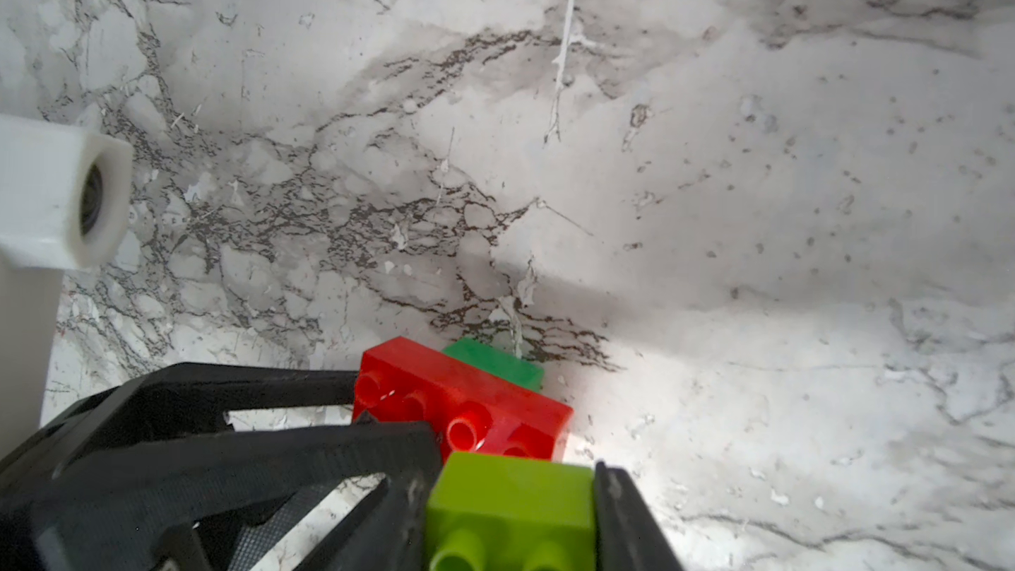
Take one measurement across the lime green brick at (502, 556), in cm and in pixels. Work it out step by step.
Actual size ~ 2.7 cm
Opposite edges: (427, 554), (594, 559)
Apparent size = sqrt((594 - 427)**2 + (559 - 554)**2) = 167 px
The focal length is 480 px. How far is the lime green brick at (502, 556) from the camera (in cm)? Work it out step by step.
Depth = focal length * actual size / apparent size = 480 * 2.7 / 167 = 7.8 cm
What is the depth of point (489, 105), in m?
0.168
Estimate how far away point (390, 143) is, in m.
0.185
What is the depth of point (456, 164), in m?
0.174
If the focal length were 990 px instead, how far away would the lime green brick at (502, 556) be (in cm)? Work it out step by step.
Depth = focal length * actual size / apparent size = 990 * 2.7 / 167 = 16.0 cm
